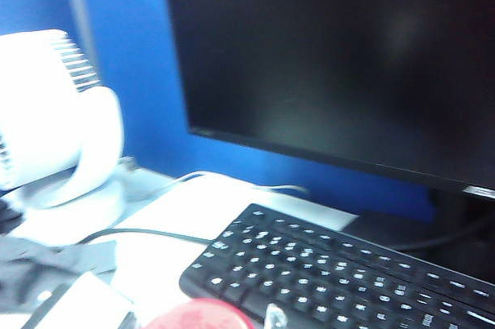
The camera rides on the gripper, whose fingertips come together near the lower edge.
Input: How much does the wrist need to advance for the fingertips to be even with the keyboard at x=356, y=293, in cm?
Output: 17.9 cm from the fingertips.
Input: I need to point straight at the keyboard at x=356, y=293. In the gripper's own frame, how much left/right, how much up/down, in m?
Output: Move the gripper 0.115 m right and 0.191 m down.
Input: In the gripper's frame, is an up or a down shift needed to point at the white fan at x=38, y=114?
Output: It's down.
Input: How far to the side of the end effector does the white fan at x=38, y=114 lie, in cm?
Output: Around 24.2 cm left.
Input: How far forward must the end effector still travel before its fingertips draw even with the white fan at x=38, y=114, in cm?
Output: About 36.1 cm, forward only.
